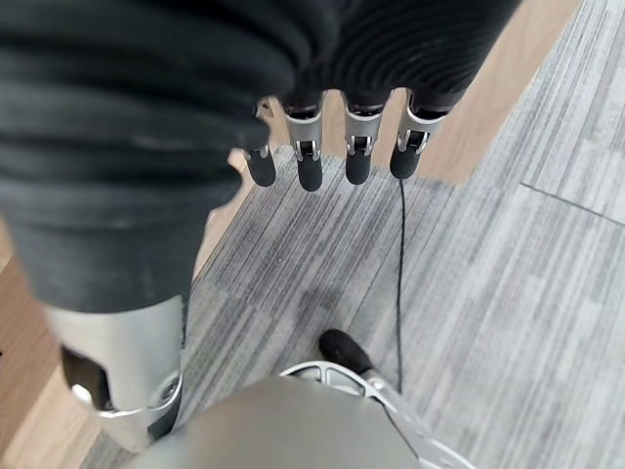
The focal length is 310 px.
> the spot at column 571, row 398 or the spot at column 103, row 285 nearer to camera
the spot at column 103, row 285
> Please report the distance between the lens and the spot at column 462, row 133.
around 470 millimetres
> how far is the spot at column 359, row 58 from the spot at column 462, row 133 in real life
around 485 millimetres
> The spot at column 498, row 94 is how far from the spot at column 464, row 439?
around 551 millimetres
> Of the spot at column 345, row 211 and the spot at column 498, row 94, which lies nearer to the camera?
the spot at column 498, row 94
> I need the actual distance from the spot at column 345, row 211 to the spot at column 103, row 285, not the on-screen one.
around 631 millimetres
> Less than 160 millimetres from the camera: is that where the spot at column 359, row 58 is?
yes
> What's the range from the camera to the spot at column 464, row 439?
around 539 millimetres
